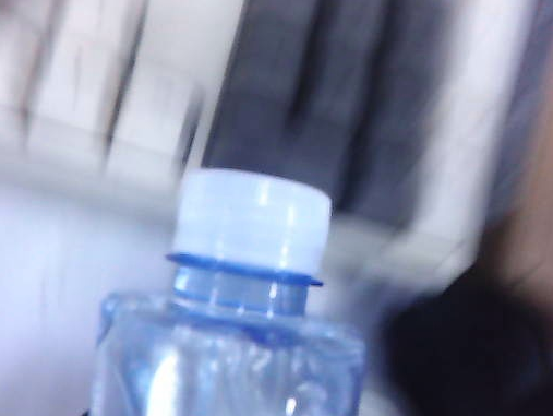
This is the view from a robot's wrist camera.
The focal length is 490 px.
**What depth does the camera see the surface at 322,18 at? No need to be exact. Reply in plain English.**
The surface at 322,18 sits 0.15 m from the camera.

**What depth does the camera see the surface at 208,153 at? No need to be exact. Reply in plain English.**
The surface at 208,153 sits 0.14 m from the camera.

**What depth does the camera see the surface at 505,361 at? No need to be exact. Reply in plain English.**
The surface at 505,361 sits 0.17 m from the camera.

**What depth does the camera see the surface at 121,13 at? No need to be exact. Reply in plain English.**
The surface at 121,13 sits 0.13 m from the camera.

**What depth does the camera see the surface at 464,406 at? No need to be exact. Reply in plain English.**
The surface at 464,406 sits 0.15 m from the camera.

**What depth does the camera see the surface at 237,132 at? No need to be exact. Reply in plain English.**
The surface at 237,132 sits 0.14 m from the camera.

